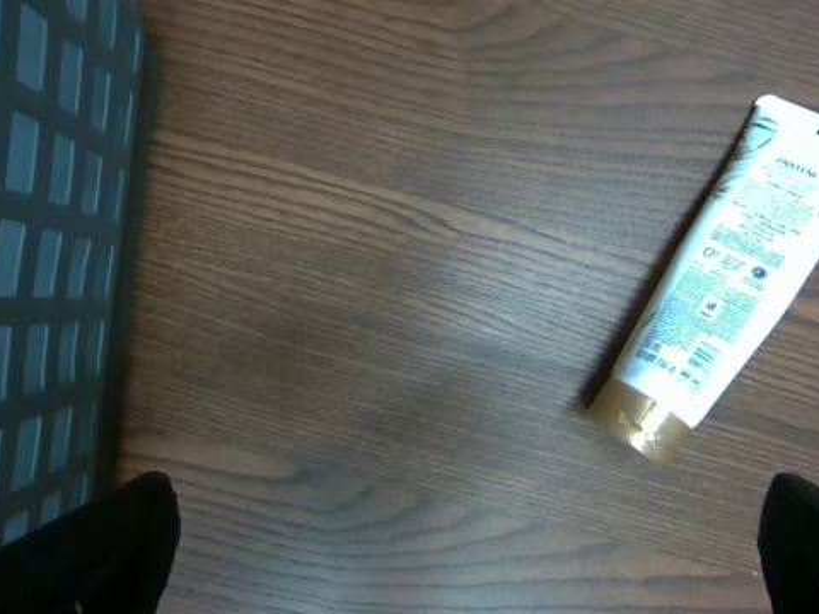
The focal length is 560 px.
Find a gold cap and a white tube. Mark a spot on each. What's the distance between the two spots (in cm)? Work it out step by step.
Gold cap: pixel (640, 423), depth ≈ 27.0 cm
White tube: pixel (807, 164), depth ≈ 28.9 cm
Difference in the image plane ≈ 16.2 cm
Depth difference = 28.9 − 27.0 = 1.9 cm
Total distance = √(difference in the image plane² + depth difference²) = √(16.2² + 1.9²) = 16.3 cm
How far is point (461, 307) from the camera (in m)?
0.312
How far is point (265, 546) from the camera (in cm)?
30.8
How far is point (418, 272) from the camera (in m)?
0.311
